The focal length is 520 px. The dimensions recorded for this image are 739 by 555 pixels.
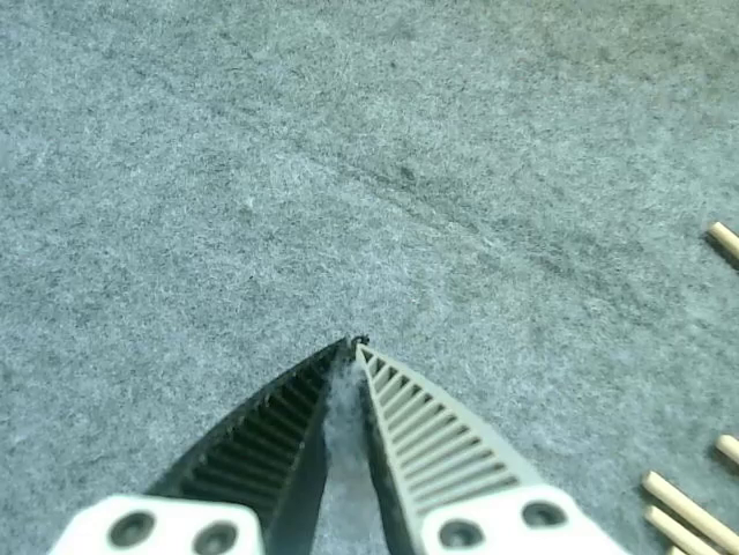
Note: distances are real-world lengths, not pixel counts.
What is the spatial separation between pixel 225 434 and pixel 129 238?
0.406 ft

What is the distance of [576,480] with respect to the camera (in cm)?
16.2

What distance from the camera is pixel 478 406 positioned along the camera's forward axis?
0.555 feet

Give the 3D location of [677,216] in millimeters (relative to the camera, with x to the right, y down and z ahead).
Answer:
(108, -21, 184)

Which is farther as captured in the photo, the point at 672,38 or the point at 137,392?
the point at 672,38

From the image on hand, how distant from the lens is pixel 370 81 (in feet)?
0.684

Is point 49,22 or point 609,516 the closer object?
point 609,516

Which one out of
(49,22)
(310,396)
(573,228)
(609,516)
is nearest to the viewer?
(310,396)

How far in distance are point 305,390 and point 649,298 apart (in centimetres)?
12.6

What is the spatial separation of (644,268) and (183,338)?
16.1cm

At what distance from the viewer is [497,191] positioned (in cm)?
19.1

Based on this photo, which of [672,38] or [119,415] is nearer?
[119,415]

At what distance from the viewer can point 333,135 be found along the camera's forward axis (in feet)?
0.664

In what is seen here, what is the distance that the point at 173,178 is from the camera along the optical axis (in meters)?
0.201

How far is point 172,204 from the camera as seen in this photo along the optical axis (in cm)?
19.8

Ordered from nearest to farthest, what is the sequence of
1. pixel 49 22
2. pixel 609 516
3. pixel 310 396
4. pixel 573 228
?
pixel 310 396
pixel 609 516
pixel 573 228
pixel 49 22

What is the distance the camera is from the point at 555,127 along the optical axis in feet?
0.646

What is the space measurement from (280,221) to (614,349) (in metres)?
0.124

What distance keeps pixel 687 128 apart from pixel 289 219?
0.497 feet

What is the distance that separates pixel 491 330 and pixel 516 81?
3.92 inches

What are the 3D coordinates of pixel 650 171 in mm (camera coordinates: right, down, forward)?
(102, -38, 189)

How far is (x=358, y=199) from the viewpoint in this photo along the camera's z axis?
194 mm

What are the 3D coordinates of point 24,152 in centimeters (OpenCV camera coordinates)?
(-13.7, -5.0, 20.8)
